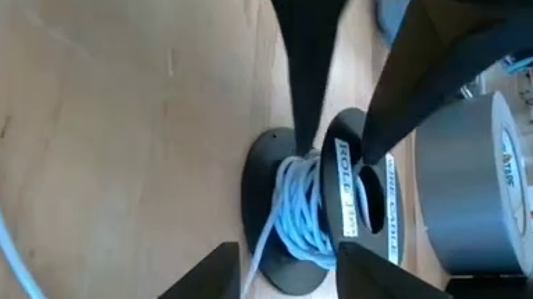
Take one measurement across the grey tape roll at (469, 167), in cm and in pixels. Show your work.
Actual size ≈ 12.6 cm
Edges: (460, 102), (484, 273)
Apparent size = √((484 - 460)² + (273 - 102)²) = 173 px
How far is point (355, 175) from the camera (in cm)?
15.3
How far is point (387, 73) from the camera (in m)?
0.150
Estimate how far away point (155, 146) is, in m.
0.136
